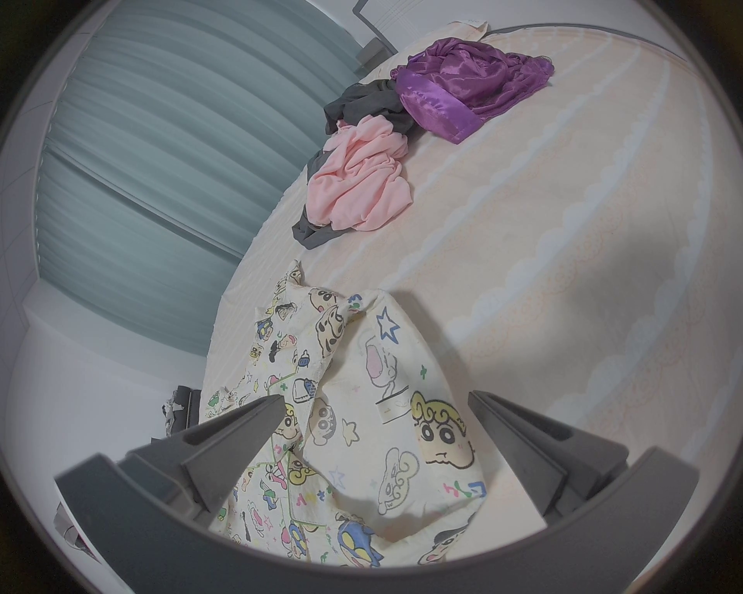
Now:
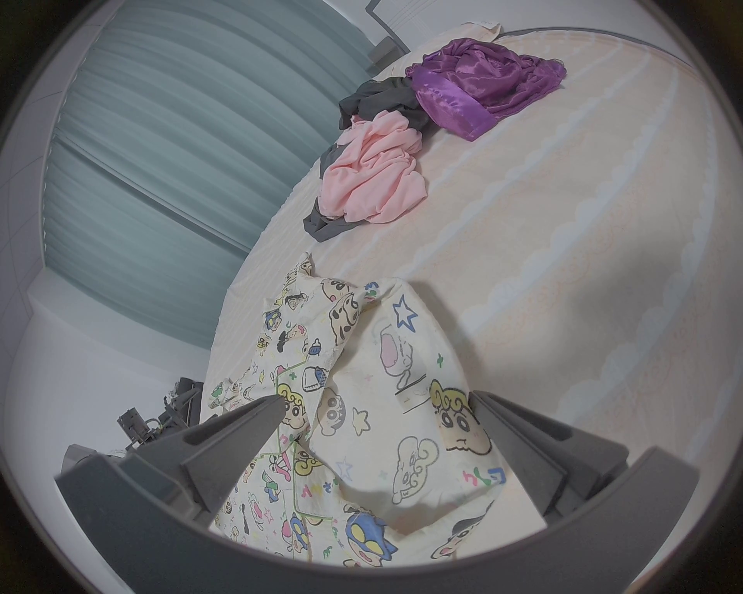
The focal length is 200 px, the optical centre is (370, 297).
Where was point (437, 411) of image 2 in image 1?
[417, 423]
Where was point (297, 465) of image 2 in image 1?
[291, 474]
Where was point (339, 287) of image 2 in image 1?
[326, 297]
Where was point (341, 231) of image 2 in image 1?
[329, 238]
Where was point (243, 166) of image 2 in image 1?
[233, 172]
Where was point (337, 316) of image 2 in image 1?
[322, 328]
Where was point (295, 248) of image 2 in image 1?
[285, 255]
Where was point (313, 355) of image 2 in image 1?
[302, 367]
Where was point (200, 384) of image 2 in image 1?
[197, 392]
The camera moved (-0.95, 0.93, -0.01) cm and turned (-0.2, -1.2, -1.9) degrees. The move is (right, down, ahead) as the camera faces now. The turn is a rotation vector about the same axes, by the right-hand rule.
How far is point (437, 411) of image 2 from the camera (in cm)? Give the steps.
In image 1: (417, 423)
Lens distortion: too large to triangulate
Estimated depth ≈ 10.3 cm
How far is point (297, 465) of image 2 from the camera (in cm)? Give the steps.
In image 1: (291, 474)
Lens distortion: too large to triangulate
Estimated depth ≈ 14.9 cm
